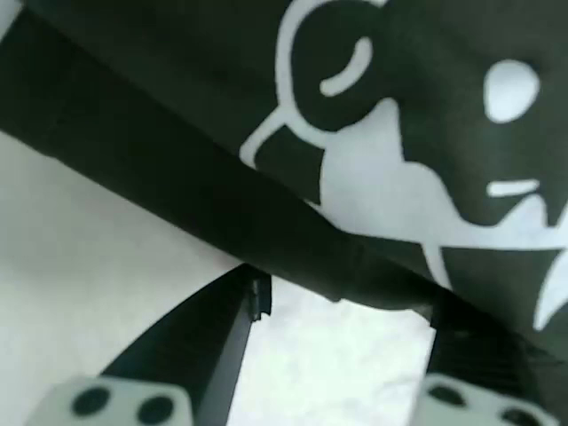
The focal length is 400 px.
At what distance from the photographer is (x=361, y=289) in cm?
15.2

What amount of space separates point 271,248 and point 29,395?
3.95 inches

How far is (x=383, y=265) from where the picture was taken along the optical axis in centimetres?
15.1

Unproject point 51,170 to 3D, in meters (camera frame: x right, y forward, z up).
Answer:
(-0.068, 0.112, 0.012)

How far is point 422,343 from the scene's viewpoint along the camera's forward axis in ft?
0.420

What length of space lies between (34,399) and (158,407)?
0.276 ft

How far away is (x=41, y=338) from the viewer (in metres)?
0.131

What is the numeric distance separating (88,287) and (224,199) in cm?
5.2

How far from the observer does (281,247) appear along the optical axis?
0.149 metres

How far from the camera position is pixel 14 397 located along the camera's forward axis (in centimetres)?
14.3

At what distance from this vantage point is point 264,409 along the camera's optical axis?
0.142 m

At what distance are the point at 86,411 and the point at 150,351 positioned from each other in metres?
0.026

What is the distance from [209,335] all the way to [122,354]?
2.4cm

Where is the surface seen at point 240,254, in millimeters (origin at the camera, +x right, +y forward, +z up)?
(-20, 151, -15)

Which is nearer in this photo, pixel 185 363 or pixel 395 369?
pixel 185 363

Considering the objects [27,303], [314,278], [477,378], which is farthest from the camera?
[314,278]

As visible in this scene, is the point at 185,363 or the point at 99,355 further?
the point at 99,355

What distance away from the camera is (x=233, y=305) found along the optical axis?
0.136 metres

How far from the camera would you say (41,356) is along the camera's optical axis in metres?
0.134

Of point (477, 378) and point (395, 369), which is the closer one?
point (477, 378)

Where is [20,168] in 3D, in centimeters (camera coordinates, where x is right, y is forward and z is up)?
(-7.3, 10.8, 1.2)

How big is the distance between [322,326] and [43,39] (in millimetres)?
125

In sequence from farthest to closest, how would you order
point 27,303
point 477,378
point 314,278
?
point 314,278 > point 27,303 > point 477,378
